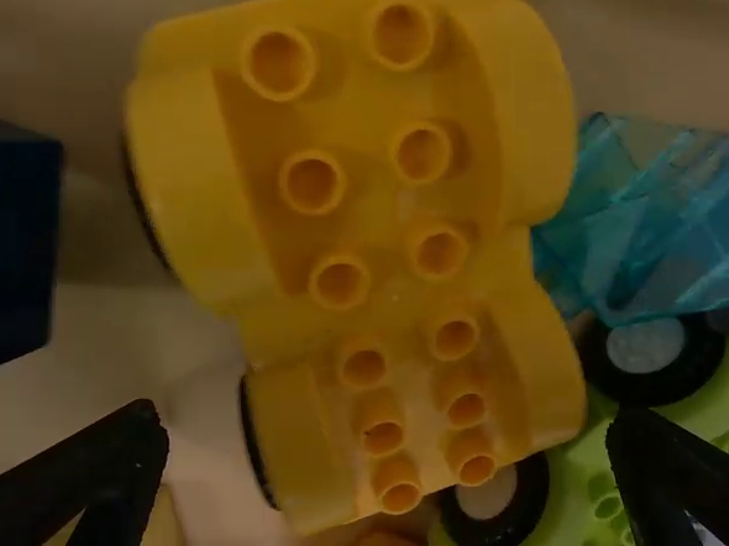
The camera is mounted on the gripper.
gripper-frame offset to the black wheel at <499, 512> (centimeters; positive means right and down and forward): (2.6, 2.7, 0.1)
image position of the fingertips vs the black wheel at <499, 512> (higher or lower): higher
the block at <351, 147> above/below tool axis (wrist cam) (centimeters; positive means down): -5.6
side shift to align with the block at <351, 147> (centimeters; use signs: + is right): -0.5
